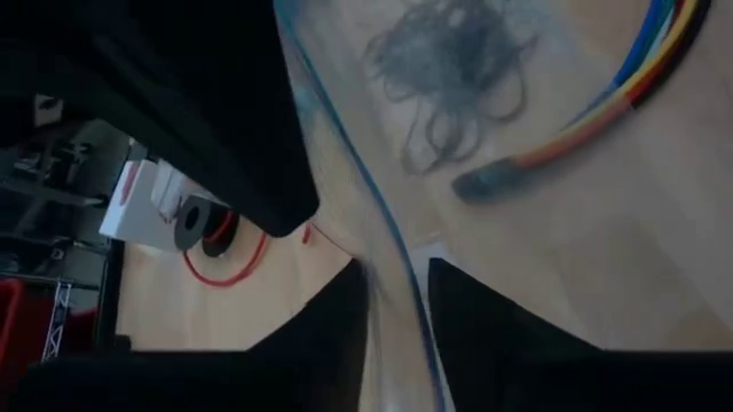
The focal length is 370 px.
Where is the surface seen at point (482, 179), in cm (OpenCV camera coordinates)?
(7.1, -1.9, 23.0)

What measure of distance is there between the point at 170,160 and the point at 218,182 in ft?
0.041

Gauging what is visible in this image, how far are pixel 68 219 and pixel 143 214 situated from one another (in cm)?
377.6

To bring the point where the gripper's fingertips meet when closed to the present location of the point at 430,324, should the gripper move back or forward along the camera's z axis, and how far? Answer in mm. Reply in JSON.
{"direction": "forward", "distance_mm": 114}

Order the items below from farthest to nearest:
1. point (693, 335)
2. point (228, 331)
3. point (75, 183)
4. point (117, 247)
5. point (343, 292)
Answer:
point (75, 183), point (117, 247), point (228, 331), point (693, 335), point (343, 292)

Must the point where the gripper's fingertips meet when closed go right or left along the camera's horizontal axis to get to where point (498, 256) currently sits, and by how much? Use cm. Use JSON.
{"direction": "right", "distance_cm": 6.4}

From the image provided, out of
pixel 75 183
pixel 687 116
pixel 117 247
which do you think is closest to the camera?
pixel 687 116

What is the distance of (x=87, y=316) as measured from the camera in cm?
119.0

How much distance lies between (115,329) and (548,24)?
59.2cm

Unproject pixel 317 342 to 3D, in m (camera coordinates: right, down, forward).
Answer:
(-0.008, 0.022, 0.060)

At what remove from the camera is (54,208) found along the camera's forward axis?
3174 mm

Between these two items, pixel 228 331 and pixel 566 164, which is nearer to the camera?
pixel 566 164

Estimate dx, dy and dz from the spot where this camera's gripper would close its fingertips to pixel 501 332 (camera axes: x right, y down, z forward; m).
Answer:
(0.013, 0.002, -0.045)

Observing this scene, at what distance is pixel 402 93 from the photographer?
0.298 m

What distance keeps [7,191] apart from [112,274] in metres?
3.437

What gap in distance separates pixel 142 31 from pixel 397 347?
0.702ft

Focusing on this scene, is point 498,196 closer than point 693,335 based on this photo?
No

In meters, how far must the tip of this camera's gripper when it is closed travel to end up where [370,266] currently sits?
0.157

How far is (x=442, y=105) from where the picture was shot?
26.8 cm

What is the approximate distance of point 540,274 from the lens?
194mm

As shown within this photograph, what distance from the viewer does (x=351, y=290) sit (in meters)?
0.083

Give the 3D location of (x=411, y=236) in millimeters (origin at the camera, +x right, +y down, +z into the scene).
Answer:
(29, 18, 251)

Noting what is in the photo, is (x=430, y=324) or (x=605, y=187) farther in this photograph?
(x=430, y=324)

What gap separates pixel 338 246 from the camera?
28.9 centimetres

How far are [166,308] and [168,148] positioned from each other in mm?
418

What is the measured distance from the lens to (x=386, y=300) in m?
0.247

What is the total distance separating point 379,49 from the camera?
33.3cm
